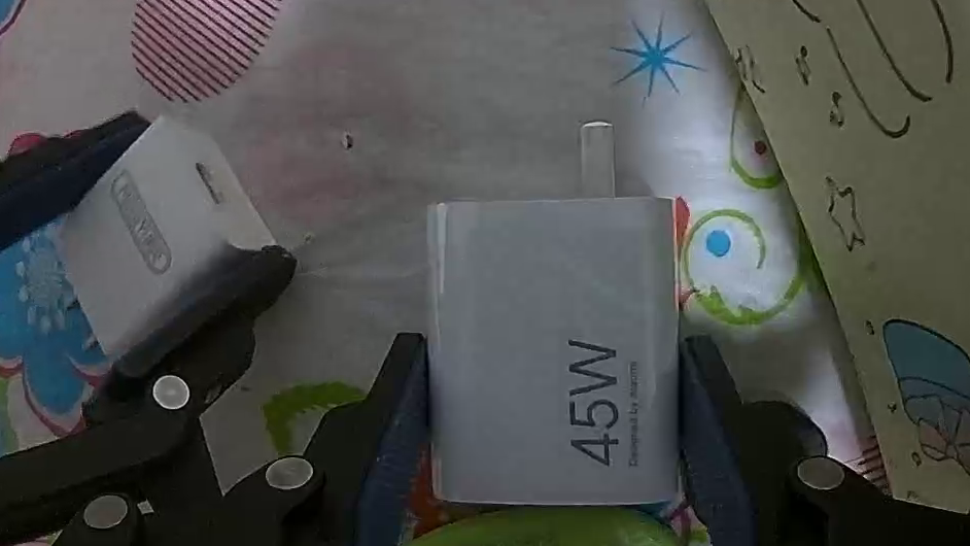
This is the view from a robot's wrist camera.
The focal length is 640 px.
Euclidean distance the pale yellow cartoon-print fabric bin seen at column 927, row 61 to the small white charger seen at column 555, row 298 - 0.072 meters
the small white charger seen at column 555, row 298 width, estimated - 0.044 meters
farther one between the small white charger seen at column 555, row 298 and the pale yellow cartoon-print fabric bin seen at column 927, row 61 - The small white charger
